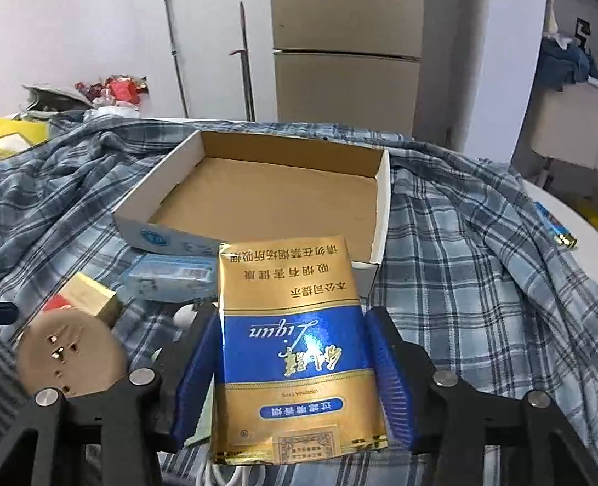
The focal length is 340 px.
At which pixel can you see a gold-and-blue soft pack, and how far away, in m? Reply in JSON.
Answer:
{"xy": [291, 343], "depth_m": 0.110}

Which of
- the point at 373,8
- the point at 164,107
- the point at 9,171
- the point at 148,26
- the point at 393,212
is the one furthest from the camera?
the point at 164,107

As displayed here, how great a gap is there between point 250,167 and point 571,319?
0.384m

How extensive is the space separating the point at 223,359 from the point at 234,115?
189.2 cm

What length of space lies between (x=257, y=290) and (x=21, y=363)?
183mm

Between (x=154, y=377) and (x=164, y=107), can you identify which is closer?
(x=154, y=377)

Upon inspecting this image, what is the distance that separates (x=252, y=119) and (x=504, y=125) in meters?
1.118

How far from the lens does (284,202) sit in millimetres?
358

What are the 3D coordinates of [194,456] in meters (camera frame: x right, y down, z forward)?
(-0.063, 0.134, 0.173)

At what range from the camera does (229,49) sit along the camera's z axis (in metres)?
1.531

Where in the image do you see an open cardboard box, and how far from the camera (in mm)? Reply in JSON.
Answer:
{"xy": [269, 195], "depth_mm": 367}

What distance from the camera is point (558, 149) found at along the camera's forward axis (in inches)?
44.53

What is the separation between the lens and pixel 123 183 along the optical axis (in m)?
0.400

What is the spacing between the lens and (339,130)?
1.623 feet

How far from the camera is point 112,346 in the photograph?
204 mm

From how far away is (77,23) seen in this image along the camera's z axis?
205.5cm

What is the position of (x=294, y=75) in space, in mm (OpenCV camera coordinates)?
(-15, -609, 1125)

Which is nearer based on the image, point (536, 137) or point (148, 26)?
point (536, 137)

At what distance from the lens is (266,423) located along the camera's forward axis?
0.093m

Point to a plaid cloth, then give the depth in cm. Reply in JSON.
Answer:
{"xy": [510, 299], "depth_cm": 24.5}

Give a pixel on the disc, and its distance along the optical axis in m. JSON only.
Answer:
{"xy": [72, 354], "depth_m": 0.184}
